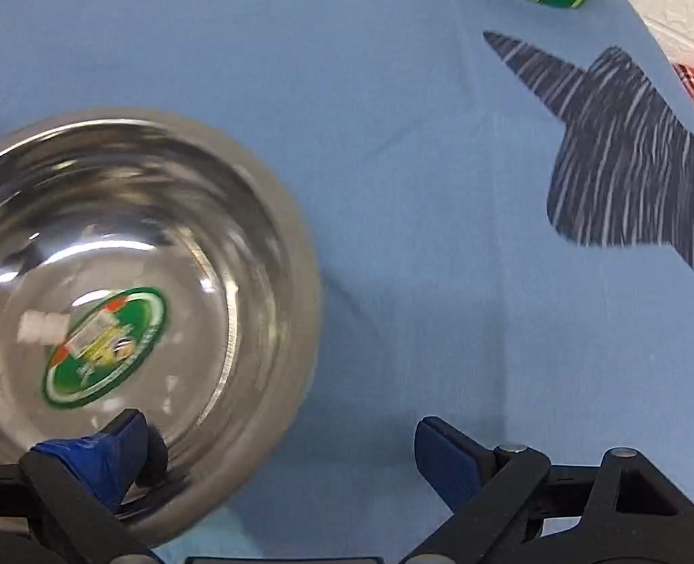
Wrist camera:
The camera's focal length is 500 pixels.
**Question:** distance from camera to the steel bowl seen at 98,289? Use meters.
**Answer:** about 0.148 meters

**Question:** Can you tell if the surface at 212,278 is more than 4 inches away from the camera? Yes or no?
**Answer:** yes

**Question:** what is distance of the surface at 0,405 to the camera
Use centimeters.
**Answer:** about 12.3 centimeters

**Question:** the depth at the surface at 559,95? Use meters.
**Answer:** about 0.269 meters

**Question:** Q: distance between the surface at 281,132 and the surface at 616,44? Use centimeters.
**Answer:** about 28.8 centimeters

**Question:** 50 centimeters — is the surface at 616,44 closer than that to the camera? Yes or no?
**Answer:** yes

